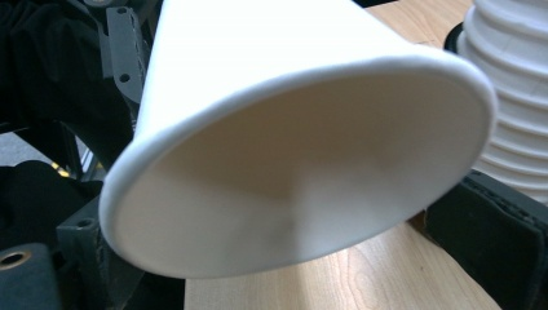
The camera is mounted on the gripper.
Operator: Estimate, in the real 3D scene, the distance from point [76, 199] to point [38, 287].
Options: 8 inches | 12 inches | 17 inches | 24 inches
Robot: 12 inches
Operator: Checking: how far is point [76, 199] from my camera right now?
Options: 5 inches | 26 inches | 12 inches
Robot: 12 inches
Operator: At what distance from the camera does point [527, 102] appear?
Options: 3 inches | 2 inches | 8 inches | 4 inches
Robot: 4 inches
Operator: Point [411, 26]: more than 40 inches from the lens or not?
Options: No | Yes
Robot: No
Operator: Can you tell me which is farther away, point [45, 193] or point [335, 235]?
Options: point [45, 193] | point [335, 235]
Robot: point [45, 193]
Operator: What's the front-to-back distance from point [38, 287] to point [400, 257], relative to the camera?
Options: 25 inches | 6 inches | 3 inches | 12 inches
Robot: 6 inches
